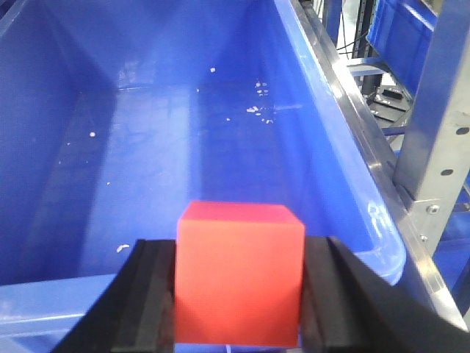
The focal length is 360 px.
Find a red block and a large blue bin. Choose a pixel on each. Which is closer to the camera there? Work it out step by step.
Red block: pixel (240, 250), depth ≈ 9.4 cm
Large blue bin: pixel (142, 108), depth ≈ 58.5 cm
Compare the depths: 9.4 < 58.5
Closer: red block
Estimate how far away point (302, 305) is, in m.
0.097
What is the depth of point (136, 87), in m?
0.621
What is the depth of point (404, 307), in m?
0.073
